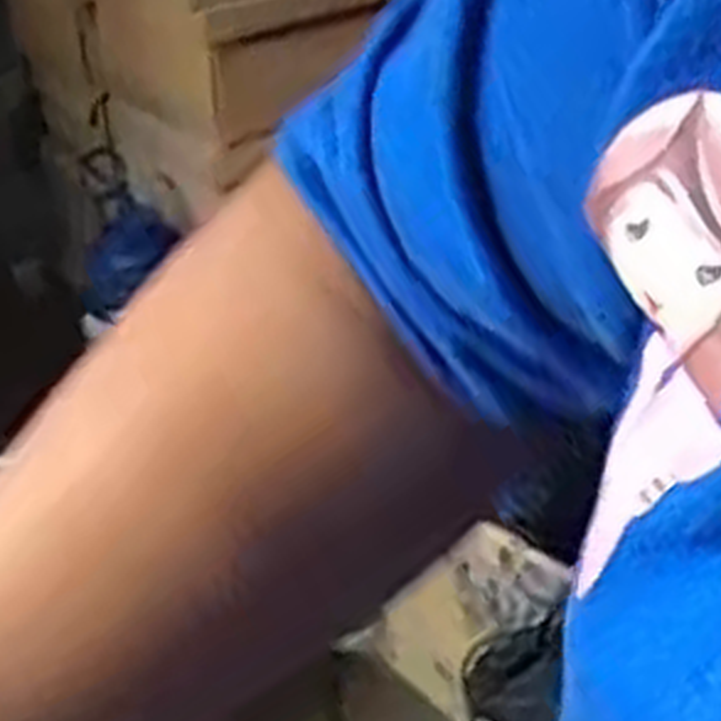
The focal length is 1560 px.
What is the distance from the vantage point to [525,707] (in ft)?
2.620

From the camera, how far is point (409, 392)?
14.38 inches

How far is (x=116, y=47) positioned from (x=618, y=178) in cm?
99.1

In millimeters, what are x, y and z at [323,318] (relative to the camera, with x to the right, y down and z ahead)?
(-9, -10, 368)

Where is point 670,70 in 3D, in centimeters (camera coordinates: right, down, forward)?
(4.5, -4.2, 22.3)

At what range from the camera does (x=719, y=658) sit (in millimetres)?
200

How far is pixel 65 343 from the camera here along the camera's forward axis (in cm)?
151.5

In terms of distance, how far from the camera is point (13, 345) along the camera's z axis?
1.503 meters

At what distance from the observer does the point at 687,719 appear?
200mm

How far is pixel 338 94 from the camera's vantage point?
359 millimetres

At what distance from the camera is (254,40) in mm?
1104

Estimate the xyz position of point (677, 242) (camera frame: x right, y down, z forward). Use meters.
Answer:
(0.045, -0.017, 0.218)

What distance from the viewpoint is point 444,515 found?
37.1 cm

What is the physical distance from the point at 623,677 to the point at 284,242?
0.178 metres

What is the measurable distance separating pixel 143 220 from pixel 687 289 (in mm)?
888
